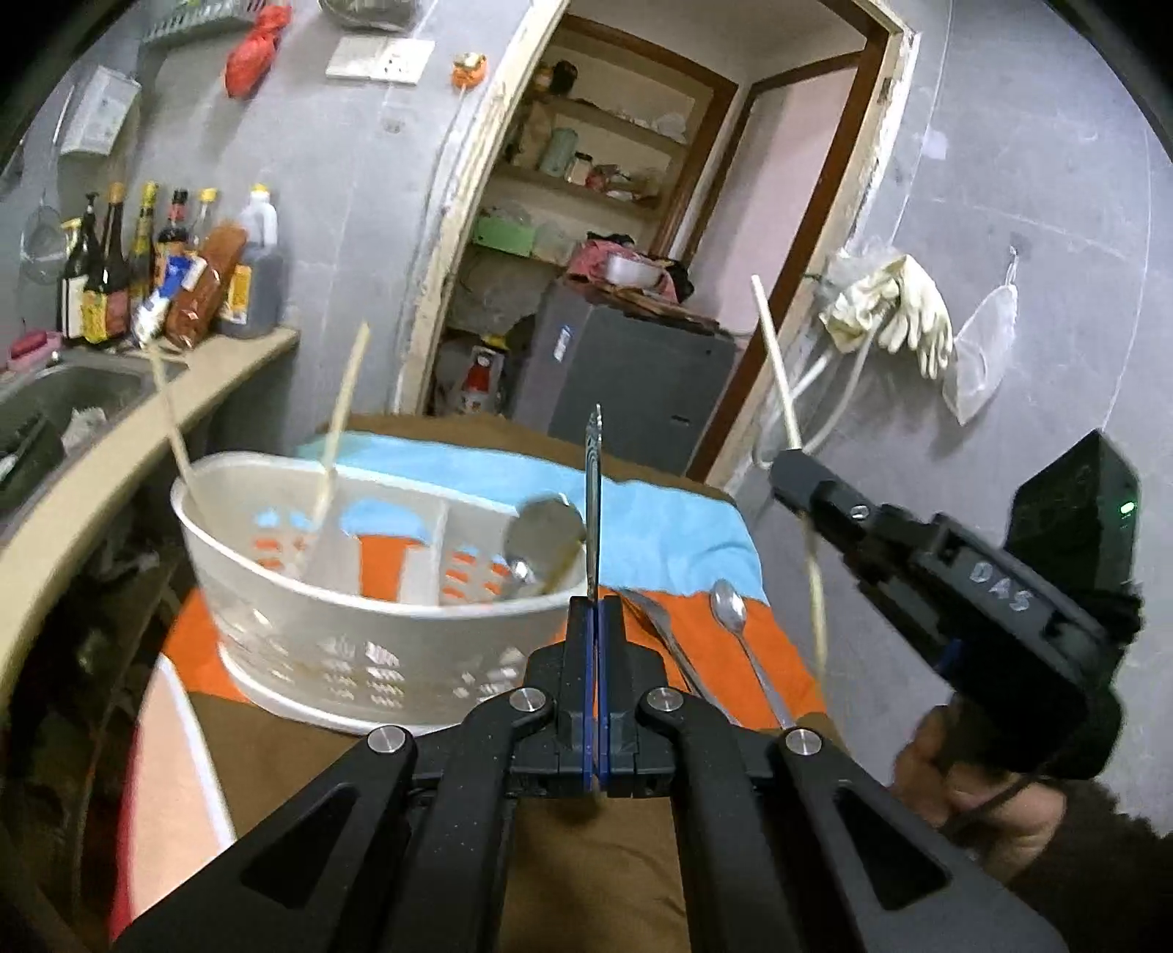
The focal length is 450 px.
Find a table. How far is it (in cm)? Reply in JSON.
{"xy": [587, 878], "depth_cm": 17.0}
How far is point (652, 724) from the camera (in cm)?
7.4
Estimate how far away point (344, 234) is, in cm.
56.8
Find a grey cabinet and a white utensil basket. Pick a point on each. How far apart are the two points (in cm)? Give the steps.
Grey cabinet: pixel (631, 372), depth ≈ 121.0 cm
White utensil basket: pixel (366, 645), depth ≈ 15.4 cm
Offset across the image ≈ 44.5 cm
Depth offset = 121.0 - 15.4 = 105.6 cm
Total distance = √(offset across the image² + depth offset²) = √(44.5² + 105.6²) = 114.6 cm
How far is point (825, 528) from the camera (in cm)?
15.0
